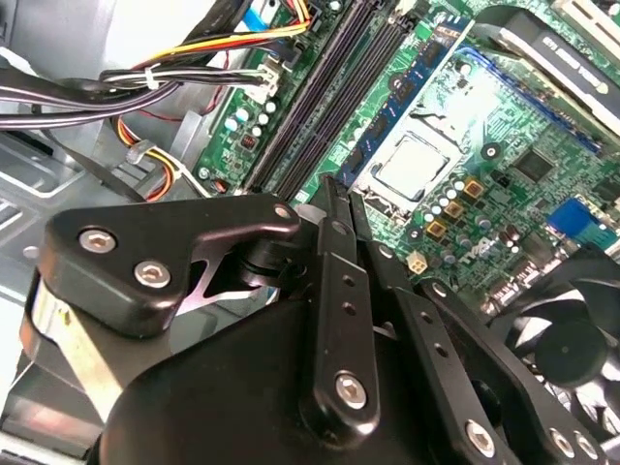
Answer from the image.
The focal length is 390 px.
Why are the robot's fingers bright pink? They aren't pink; they're black.
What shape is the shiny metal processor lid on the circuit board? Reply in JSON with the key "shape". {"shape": "square"}
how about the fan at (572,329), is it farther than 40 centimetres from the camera Nope.
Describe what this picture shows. A black robotic hand reaches over the inside of an open computer, with a circuit board, bundled cables and a fan in view.
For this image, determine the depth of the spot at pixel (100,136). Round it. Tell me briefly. About 22 centimetres from the camera.
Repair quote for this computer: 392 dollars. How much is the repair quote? 392 dollars
